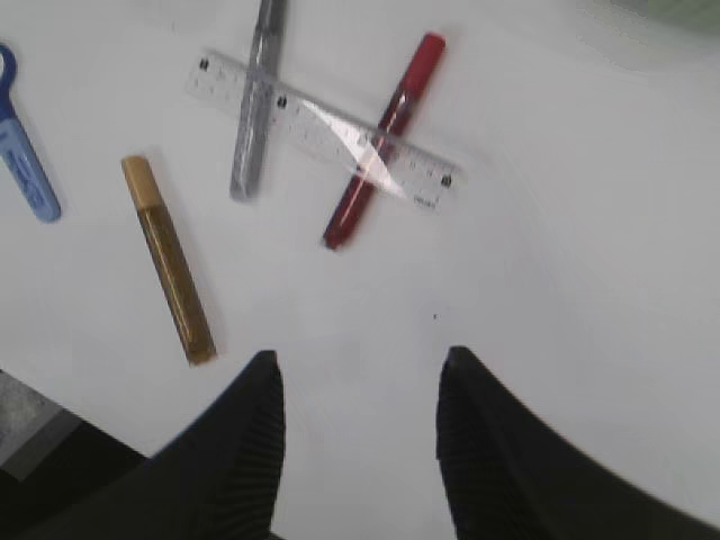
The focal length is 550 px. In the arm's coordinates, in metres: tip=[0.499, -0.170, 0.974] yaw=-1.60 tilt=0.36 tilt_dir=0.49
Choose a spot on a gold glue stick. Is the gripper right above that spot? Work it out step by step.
Gold glue stick: at (170, 259)
Spot straight below the gripper: (412, 255)
Gap right in the picture ~ -0.139 m
Gap up in the picture ~ -0.004 m
Picture right, in the arm's axes = (cos(yaw), sin(yaw)) = (cos(-1.60), sin(-1.60)) = (-0.029, -1.000)
Picture up, in the arm's axes = (-sin(yaw), cos(yaw)) = (1.000, -0.029)
Move = gap right * picture right + gap up * picture up = -0.139 * (-0.029, -1.000) + (-0.004) * (1.000, -0.029) = (0.000, 0.139) m
Target = tip + move = (0.499, -0.170) + (0.000, 0.139) = (0.499, -0.031) m
Distance to move = sqrt(0.000**2 + 0.139**2) = 0.139 m
Lined up (within 0.02 m)? 0.139 >= 0.02, so no
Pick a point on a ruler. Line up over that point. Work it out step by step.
Ruler: at (321, 134)
Spot straight below the gripper: (412, 255)
Gap right in the picture ~ -0.050 m
Gap up in the picture ~ 0.066 m
Picture right, in the arm's axes = (cos(yaw), sin(yaw)) = (cos(-1.60), sin(-1.60)) = (-0.029, -1.000)
Picture up, in the arm's axes = (-sin(yaw), cos(yaw)) = (1.000, -0.029)
Move = gap right * picture right + gap up * picture up = -0.050 * (-0.029, -1.000) + 0.066 * (1.000, -0.029) = (0.067, 0.048) m
Target = tip + move = (0.499, -0.170) + (0.067, 0.048) = (0.566, -0.122) m
Distance to move = sqrt(0.067**2 + 0.048**2) = 0.082 m
Lined up before the move (within 0.02 m)? 0.082 >= 0.02, so no
